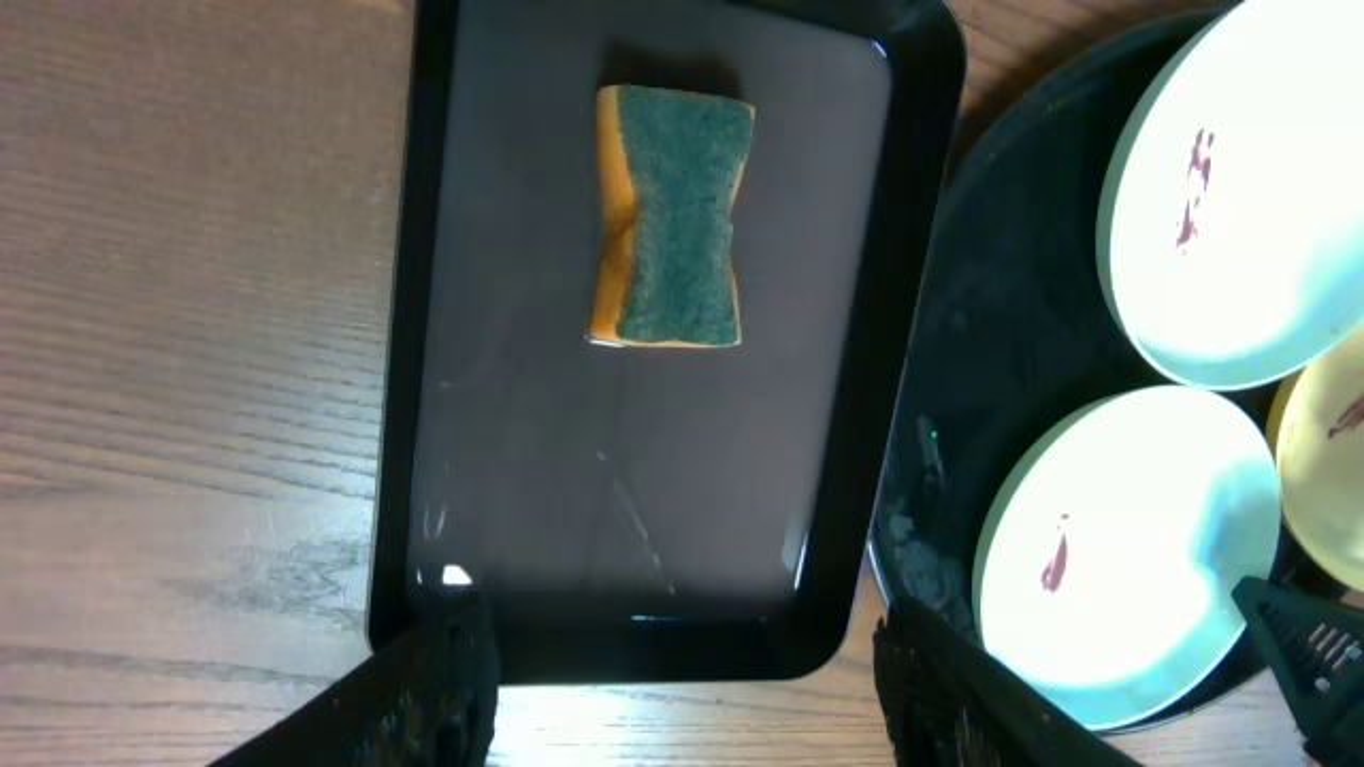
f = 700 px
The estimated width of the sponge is 4.9 cm.
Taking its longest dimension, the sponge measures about 9.0 cm.
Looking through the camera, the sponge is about 24.8 cm away.
